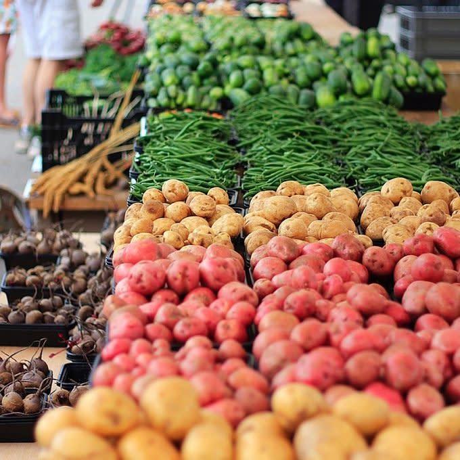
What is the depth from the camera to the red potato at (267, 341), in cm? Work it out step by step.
Edges: (252, 353), (285, 330)
Actual size across the view ≈ 6.3 cm
Size in the image = √((285 − 252)² + (353 − 330)²) = 40 px
Focal length ≈ 1360 px
Distance from the camera = focal length × actual size / size in the image = 1360 × 6.3 / 40 = 214.2 cm
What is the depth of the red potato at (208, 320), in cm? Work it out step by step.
Edges: (195, 310), (215, 329)
Actual size across the view ≈ 4.5 cm
Size in the image = √((215 − 195)² + (329 − 310)²) = 28 px
Distance from the camera = focal length × actual size / size in the image = 1360 × 4.5 / 28 = 218.6 cm
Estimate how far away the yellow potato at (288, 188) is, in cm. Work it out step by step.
Edges: (276, 190), (304, 190)
Actual size across the view ≈ 6.0 cm
Size in the image = 304 − 276 = 28 px
Distance from the camera = focal length × actual size / size in the image = 1360 × 6.0 / 28 = 291.4 cm
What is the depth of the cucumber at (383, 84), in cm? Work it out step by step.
Edges: (384, 72), (377, 100)
Actual size across the view ≈ 9.3 cm
Size in the image = √((384 − 377)² + (100 − 72)²) = 29 px
Distance from the camera = focal length × actual size / size in the image = 1360 × 9.3 / 29 = 436.1 cm
